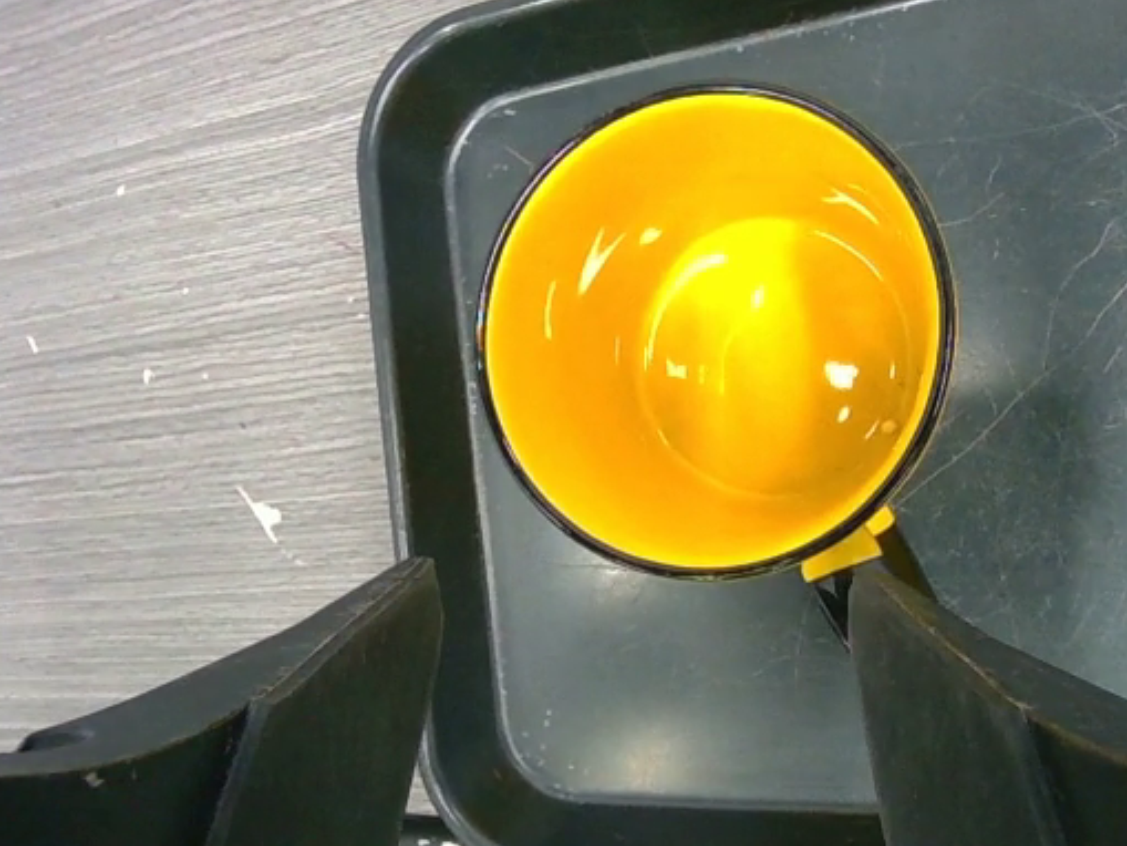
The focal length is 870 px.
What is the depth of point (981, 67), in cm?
21.3
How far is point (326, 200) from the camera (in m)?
0.28
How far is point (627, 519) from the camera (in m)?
0.17
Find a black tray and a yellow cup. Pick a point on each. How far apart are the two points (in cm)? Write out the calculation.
Black tray: at (1123, 129), depth ≈ 20.4 cm
Yellow cup: at (709, 439), depth ≈ 21.3 cm
Offset across the image ≈ 12.2 cm
Depth offset = 21.3 - 20.4 = 0.9 cm
Straight-line distance = √(offset across the image² + depth offset²) = √(12.2² + 0.9²) = 12.2 cm
